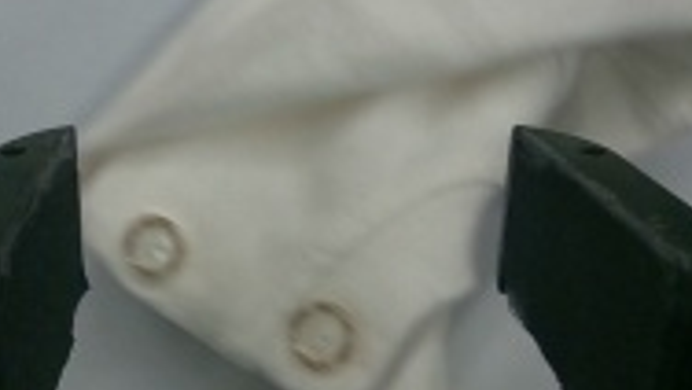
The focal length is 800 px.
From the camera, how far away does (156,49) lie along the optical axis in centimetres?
21.2

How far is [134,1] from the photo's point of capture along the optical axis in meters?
0.218

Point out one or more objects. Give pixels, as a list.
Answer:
- cloth (274, 237)

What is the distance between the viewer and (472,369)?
19.7 cm

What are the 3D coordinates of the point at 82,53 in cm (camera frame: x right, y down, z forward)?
(-7.1, -3.8, 20.6)

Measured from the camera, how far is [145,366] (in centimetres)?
17.7

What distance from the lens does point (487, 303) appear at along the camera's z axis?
0.676 ft

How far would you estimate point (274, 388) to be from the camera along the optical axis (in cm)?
18.3

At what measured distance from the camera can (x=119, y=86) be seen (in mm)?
205

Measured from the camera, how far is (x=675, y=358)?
7.7 centimetres

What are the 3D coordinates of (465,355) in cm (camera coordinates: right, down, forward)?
(2.7, 3.7, 19.9)
